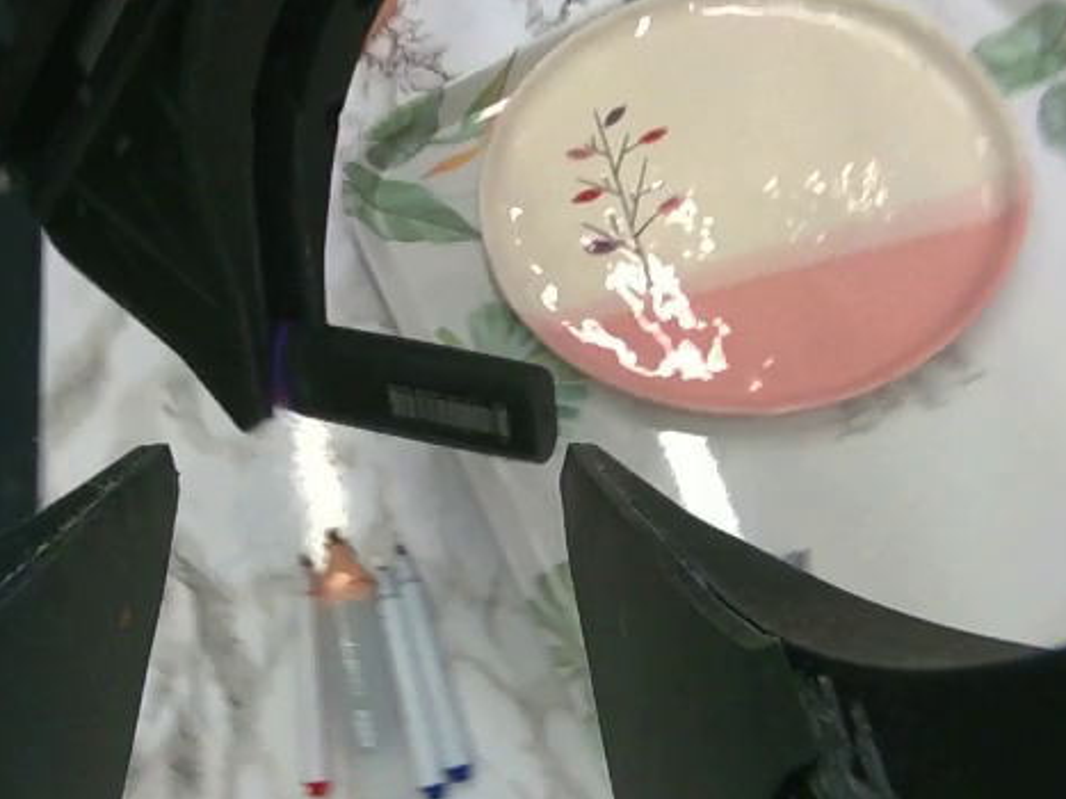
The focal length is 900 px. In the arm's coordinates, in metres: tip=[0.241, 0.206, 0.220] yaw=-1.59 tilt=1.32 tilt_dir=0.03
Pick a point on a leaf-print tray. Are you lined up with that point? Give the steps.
Leaf-print tray: pixel (957, 494)
Spot straight below the gripper: (490, 638)
Gap right in the picture ~ 0.167 m
Gap up in the picture ~ 0.039 m
Picture right, in the arm's axes = (cos(yaw), sin(yaw)) = (cos(-1.59), sin(-1.59)) = (-0.019, -1.000)
Picture up, in the arm's axes = (-sin(yaw), cos(yaw)) = (1.000, -0.019)
Move = gap right * picture right + gap up * picture up = 0.167 * (-0.019, -1.000) + 0.039 * (1.000, -0.019) = (0.036, -0.168) m
Goal = tip + move = (0.241, 0.206) + (0.036, -0.168) = (0.277, 0.038) m
Length of the move = sqrt(0.036**2 + (-0.168)**2) = 0.172 m
Lined up (within 0.02 m)? 0.172 >= 0.02, so no
